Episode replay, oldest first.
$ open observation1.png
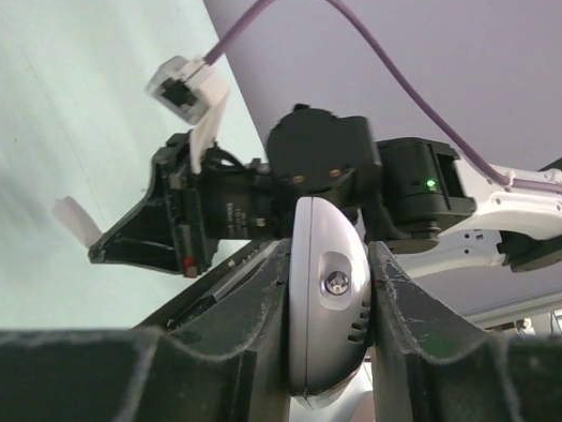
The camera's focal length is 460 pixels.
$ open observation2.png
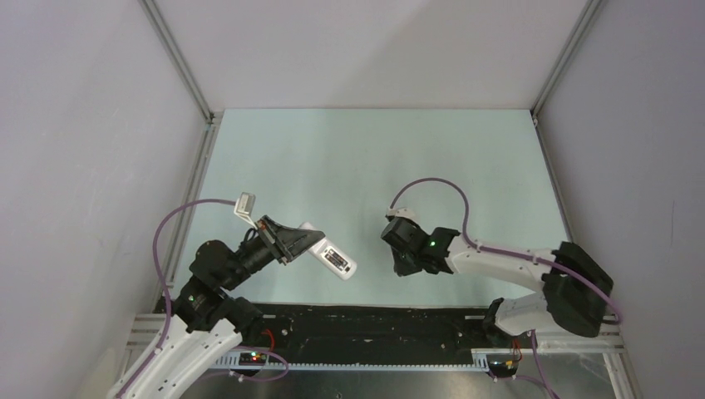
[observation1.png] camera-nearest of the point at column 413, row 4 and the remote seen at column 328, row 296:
remote seen at column 328, row 296
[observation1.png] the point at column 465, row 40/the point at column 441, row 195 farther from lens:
point at column 465, row 40
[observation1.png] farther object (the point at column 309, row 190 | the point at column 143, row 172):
point at column 143, row 172
